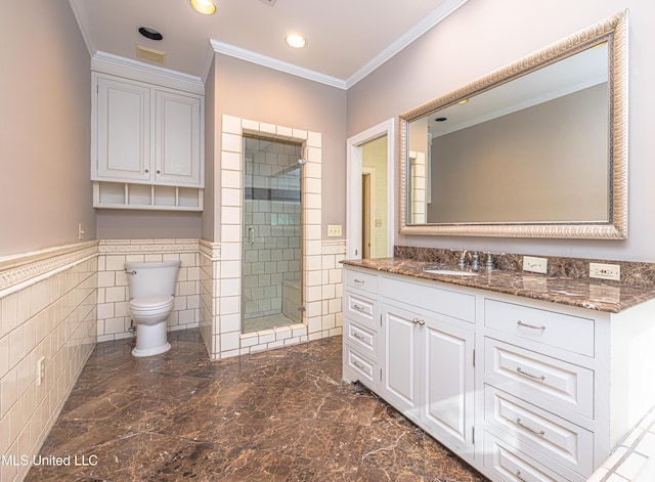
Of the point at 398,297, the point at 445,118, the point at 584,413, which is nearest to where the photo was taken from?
the point at 584,413

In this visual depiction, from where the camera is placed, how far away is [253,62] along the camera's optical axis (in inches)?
104

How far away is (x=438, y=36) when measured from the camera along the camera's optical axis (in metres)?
2.10

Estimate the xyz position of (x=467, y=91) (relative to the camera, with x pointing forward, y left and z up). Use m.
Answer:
(1.88, -0.88, 0.94)

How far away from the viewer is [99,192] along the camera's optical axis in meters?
2.83

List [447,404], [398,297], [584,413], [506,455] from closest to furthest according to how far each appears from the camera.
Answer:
[584,413] < [506,455] < [447,404] < [398,297]

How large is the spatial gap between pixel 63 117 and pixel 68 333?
1.38m

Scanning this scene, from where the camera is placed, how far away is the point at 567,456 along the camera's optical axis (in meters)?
1.01

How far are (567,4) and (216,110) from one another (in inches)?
92.1

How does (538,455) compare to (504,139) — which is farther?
(504,139)

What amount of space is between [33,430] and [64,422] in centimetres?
32

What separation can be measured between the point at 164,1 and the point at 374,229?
3.21 m

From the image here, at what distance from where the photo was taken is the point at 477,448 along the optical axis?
128 centimetres

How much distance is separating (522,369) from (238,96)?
2.71 m

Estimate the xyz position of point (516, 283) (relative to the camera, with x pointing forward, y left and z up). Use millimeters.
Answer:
(1277, -808, -184)

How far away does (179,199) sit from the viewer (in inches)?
125

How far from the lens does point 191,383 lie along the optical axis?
2125 millimetres

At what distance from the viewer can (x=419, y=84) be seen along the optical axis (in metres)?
2.24

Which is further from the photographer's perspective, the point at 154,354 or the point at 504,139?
the point at 154,354

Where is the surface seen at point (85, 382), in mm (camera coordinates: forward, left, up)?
(2098, 1700, -992)

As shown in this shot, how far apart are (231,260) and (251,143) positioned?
3.53 ft

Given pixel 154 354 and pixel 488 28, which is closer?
pixel 488 28

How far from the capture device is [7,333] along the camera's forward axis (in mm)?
1143
